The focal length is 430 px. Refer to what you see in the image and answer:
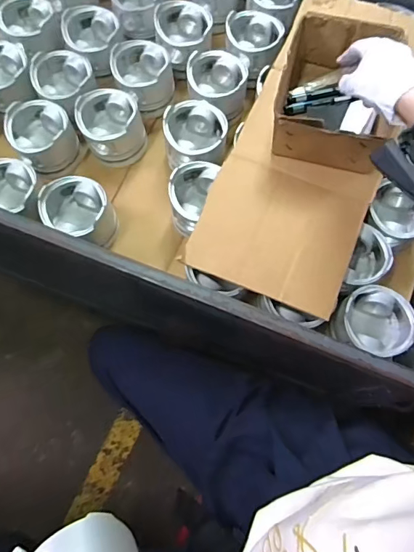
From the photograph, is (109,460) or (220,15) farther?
(109,460)

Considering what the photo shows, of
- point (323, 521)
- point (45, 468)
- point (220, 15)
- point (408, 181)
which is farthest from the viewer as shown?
point (45, 468)

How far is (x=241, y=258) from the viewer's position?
24.79 inches

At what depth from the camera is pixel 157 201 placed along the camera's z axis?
0.77 meters

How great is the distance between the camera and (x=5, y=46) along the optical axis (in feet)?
2.52

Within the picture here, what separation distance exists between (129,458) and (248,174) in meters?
0.79

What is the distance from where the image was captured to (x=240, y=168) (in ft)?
2.22

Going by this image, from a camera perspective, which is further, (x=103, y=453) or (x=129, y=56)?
(x=103, y=453)

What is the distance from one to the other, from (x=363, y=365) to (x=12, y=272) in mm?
867

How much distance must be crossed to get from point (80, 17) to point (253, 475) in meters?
0.82

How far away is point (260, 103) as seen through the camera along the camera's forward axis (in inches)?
28.39

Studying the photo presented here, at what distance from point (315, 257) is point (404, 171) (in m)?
0.19

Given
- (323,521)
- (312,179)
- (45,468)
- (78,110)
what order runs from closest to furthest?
(323,521) → (312,179) → (78,110) → (45,468)

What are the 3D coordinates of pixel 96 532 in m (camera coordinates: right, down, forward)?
(-0.098, 0.226, 0.382)

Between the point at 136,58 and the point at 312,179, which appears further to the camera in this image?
the point at 136,58

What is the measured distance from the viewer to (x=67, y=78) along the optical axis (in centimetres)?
80.1

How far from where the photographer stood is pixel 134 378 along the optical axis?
654 millimetres

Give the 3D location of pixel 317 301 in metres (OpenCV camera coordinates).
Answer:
(0.154, 0.035, 0.601)

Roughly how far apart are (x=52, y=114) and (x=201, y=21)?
13.02 inches

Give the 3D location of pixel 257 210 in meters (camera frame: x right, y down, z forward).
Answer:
(0.076, -0.098, 0.656)

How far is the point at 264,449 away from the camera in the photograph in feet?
1.72

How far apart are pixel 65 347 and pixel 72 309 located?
0.10 meters

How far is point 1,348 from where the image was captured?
4.008ft
